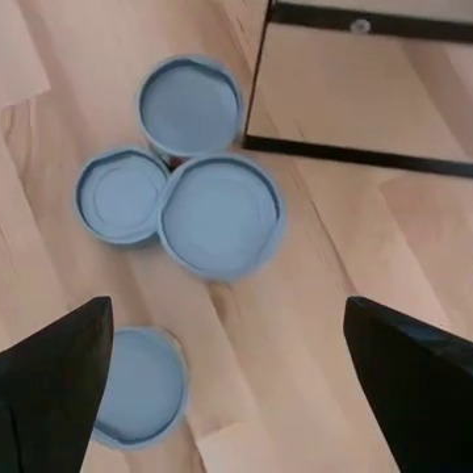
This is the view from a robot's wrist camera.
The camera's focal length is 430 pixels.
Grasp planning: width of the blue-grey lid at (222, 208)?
6.3 cm
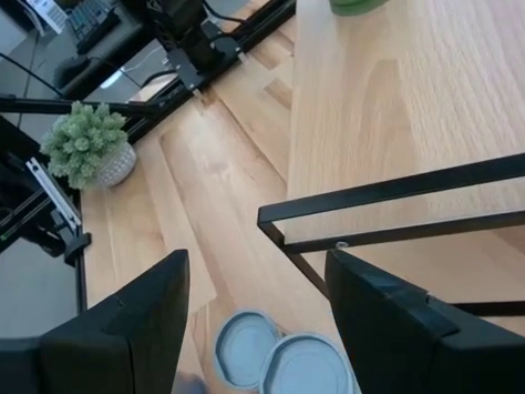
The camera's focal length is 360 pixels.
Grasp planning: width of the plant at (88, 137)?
9.8 cm
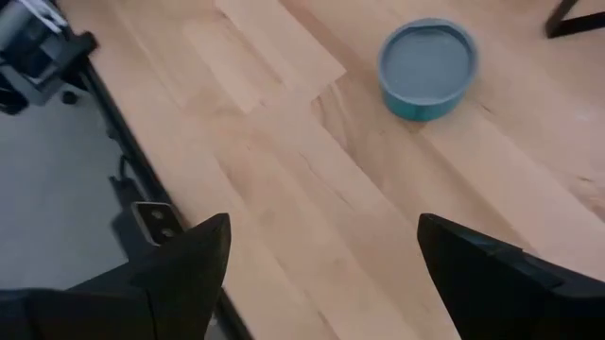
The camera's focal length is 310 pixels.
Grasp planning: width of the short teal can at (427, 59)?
6.2 cm
